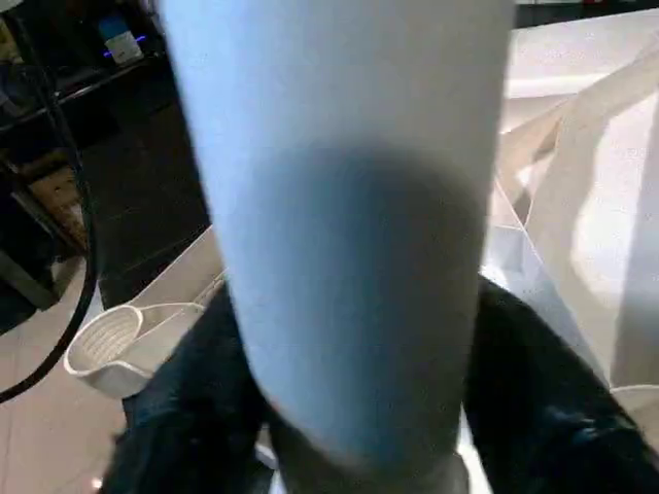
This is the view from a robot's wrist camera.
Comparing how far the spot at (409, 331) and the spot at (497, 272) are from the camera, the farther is the spot at (497, 272).
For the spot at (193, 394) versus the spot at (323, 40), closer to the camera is the spot at (323, 40).
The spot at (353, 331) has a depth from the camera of 6.0 cm.
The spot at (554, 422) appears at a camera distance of 6.2 cm.
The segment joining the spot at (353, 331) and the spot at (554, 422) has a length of 3.4 cm.
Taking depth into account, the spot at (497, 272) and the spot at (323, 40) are 25.0 cm apart.
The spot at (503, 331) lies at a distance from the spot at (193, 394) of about 5.6 cm.
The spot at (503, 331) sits 7.7 cm from the camera.
